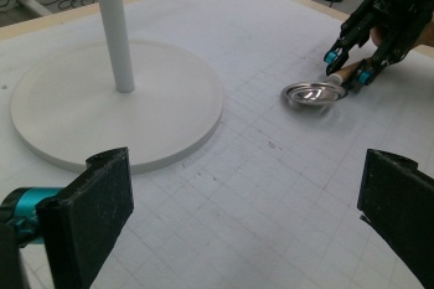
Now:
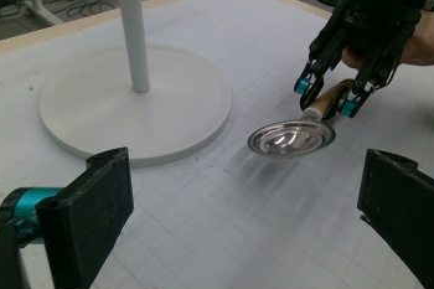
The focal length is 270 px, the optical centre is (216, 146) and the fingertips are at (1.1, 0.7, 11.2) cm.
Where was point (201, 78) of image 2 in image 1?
[190, 76]
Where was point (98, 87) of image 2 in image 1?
[78, 86]
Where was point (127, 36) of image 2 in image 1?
[106, 30]
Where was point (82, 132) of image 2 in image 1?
[59, 136]
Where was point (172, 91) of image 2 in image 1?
[159, 90]
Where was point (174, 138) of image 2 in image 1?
[159, 143]
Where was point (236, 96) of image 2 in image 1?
[228, 95]
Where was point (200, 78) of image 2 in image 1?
[189, 76]
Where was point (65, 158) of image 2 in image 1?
[38, 165]
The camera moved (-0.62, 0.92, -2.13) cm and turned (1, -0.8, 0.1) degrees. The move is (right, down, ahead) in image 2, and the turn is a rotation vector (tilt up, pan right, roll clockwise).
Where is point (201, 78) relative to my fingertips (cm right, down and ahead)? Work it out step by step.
Match in image 1: (190, 76)
Lens distortion: small
With the camera's turn undone = (190, 76) rotated by (-1, 0.8, -0.1) degrees = (194, 81)
Shift in x = 194 - 201 = -7 px, too small to triangulate
Depth: about 33.4 cm
Right of the camera = (x - centre x) * depth / focal length = (201 - 216) * 33.4 / 270 = -1.9 cm
Down from the camera = (y - centre y) * depth / focal length = (78 - 146) * 33.4 / 270 = -8.4 cm
Offset = (right, down, depth) - fingertips = (-1.9, -8.4, 33.4) - (1.1, 0.7, 11.2) = (-3.0, -9.1, 22.2) cm
Would the fingertips close on that exact spot? no
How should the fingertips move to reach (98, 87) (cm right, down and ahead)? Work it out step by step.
Match in image 1: (78, 86)
Lens distortion: small
With the camera's turn undone = (78, 86) rotated by (-1, 0.8, -0.1) degrees = (83, 92)
Shift in x = 83 - 98 = -15 px
Pixels from centre = 83 - 216 = -133 px
Depth = (focal length * move right - pixels from centre * move ahead) / shift = (270 * (-0.62) - (-133) * (-2.13)) / (-15) = (-167.4 - 283.29) / (-15) = -450.69 / (-15) = 30.0 cm
Right of the camera: about -13.3 cm
Down from the camera: about -6.6 cm
Offset = (right, down, depth) - fingertips = (-13.3, -6.6, 30.0) - (1.1, 0.7, 11.2) = (-14.4, -7.3, 18.8) cm
Would the fingertips close on that exact spot? no
